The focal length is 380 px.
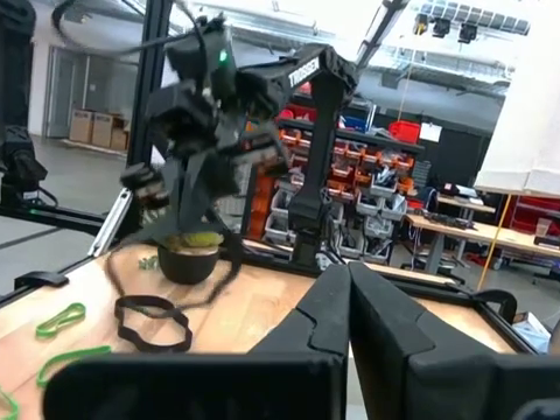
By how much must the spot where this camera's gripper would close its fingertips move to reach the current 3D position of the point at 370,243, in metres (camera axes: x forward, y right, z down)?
(2.288, 0.566, 0.195)

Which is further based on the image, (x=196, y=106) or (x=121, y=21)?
(x=121, y=21)

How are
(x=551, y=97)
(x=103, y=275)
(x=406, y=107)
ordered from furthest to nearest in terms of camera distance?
(x=406, y=107) > (x=103, y=275) > (x=551, y=97)

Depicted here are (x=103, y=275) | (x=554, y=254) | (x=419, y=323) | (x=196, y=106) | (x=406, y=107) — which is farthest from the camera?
(x=406, y=107)

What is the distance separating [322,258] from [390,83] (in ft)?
14.420

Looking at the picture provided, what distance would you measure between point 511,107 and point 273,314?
41.5cm

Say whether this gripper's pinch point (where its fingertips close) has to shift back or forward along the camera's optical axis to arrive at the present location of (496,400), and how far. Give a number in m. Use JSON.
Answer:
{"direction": "back", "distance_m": 0.075}

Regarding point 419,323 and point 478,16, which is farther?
point 478,16

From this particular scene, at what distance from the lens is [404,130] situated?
2390mm

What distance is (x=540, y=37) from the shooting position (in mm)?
291

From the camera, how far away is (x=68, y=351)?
0.408 m

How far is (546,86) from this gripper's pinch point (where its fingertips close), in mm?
260

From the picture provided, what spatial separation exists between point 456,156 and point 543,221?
124.5 centimetres

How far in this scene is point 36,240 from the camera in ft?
9.610

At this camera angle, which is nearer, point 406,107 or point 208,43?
point 208,43

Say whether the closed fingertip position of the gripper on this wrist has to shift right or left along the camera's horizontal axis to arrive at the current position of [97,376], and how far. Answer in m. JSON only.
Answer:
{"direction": "left", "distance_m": 0.036}

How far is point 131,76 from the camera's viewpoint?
4946 millimetres

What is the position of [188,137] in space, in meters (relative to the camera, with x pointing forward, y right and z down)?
(0.386, -0.091, -0.073)

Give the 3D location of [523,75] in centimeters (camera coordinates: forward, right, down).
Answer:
(30.3, 20.6, -11.4)

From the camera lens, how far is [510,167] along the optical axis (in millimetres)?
278

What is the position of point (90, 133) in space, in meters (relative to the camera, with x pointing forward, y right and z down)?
(5.020, -2.424, -0.981)

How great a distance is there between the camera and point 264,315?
56.2cm

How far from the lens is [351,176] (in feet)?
7.570

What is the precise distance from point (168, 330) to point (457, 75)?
4.985 meters

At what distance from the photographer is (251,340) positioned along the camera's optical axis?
492mm

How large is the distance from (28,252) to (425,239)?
9.847ft

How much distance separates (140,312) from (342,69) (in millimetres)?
517
